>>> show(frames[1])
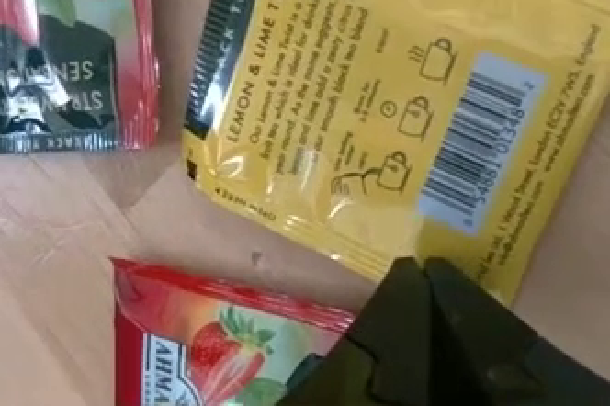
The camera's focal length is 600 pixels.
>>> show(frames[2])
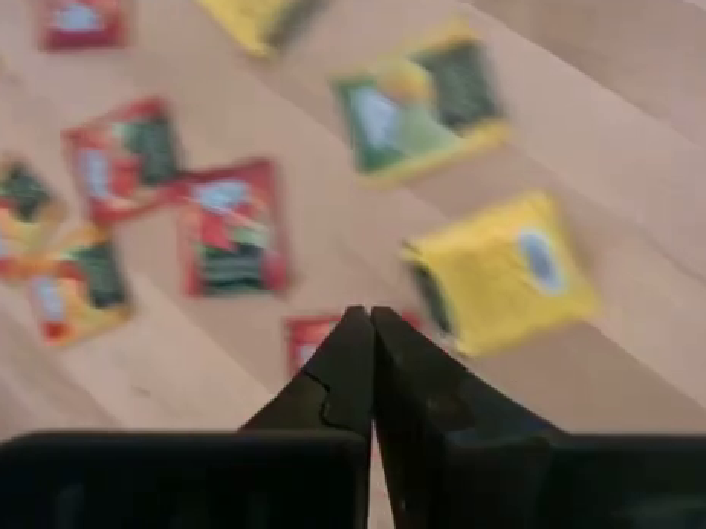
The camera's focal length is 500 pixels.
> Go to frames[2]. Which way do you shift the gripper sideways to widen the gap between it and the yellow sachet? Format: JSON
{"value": "left"}
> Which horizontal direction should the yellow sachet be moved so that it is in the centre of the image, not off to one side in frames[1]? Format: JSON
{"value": "left"}
